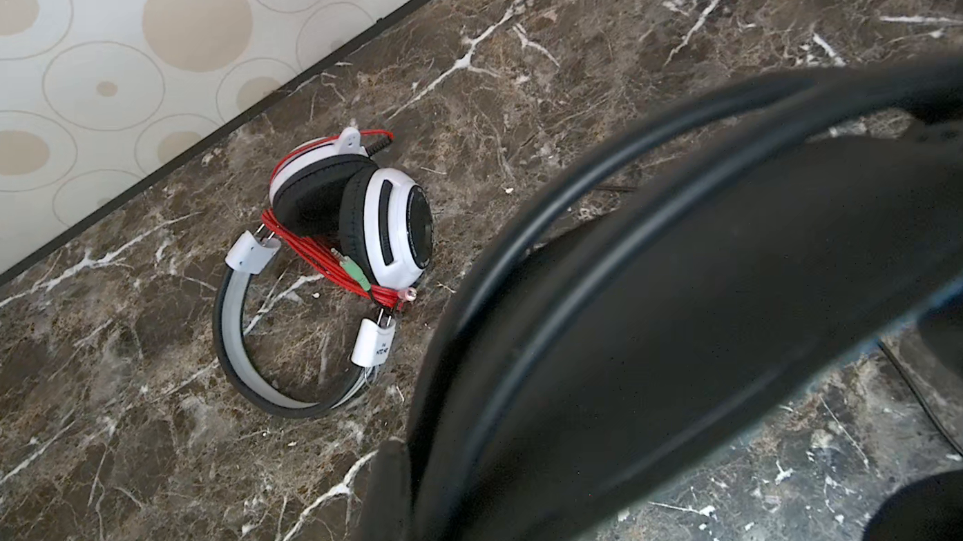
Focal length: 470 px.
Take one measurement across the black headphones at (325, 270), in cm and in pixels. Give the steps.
Physical span ≈ 15.6 cm
Endpoints: (241, 234), (402, 304)
Apparent span = √((402 − 241)² + (304 − 234)²) = 176 px
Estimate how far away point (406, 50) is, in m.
0.52
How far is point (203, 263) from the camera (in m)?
0.48
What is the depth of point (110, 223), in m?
0.53
